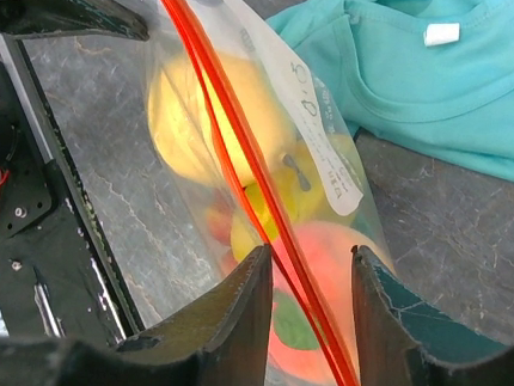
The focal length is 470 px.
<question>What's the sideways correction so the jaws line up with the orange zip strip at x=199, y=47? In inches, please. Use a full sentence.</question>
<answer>Laterally, the orange zip strip at x=199, y=47 lies away from the gripper tips by 1.5 inches left.</answer>
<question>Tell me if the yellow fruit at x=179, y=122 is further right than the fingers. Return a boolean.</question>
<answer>false</answer>
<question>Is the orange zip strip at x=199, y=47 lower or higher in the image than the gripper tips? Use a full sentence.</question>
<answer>In the image, the orange zip strip at x=199, y=47 appears higher than the gripper tips.</answer>
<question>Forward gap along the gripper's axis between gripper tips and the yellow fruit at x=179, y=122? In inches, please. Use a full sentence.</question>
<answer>Looking down the gripper's axis, the fingertips are behind the yellow fruit at x=179, y=122 by 3.3 inches.</answer>
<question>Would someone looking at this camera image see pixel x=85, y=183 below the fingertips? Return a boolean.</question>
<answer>False.</answer>
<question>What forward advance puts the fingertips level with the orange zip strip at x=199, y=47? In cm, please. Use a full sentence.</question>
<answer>The forward offset of the orange zip strip at x=199, y=47 from the gripper's fingertips along the tool axis is 5.8 centimetres.</answer>
